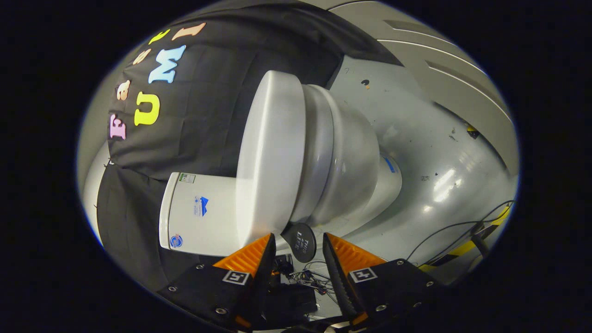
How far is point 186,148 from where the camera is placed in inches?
33.93

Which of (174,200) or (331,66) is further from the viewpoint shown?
(331,66)

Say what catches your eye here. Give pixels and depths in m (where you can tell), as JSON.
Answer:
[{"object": "small dark round tag", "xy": [299, 241]}, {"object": "black cloth wall", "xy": [203, 115], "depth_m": 0.789}, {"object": "grey floor", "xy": [439, 152]}, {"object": "lid", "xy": [270, 157]}, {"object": "bowl", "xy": [351, 162]}, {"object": "tank", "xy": [199, 212], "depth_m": 0.396}]

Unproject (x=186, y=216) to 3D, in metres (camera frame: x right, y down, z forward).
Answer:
(-0.367, 0.160, 0.364)

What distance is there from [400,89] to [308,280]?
1.25 metres

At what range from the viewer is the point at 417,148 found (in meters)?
0.40

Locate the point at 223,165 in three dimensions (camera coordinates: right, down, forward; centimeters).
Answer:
(-58.8, -5.9, 104.6)

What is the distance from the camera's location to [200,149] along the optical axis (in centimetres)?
91.0

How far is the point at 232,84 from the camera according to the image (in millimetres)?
724

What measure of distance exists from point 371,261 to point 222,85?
108.4cm

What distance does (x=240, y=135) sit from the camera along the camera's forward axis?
0.96 metres

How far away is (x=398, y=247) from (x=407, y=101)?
64.2cm

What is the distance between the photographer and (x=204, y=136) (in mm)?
873

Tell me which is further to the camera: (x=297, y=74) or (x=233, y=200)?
(x=297, y=74)

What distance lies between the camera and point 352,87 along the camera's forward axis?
2.216 feet

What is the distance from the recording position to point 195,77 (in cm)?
59.4

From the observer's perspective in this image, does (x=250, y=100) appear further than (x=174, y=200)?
Yes

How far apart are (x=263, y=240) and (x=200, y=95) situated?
1.05 metres
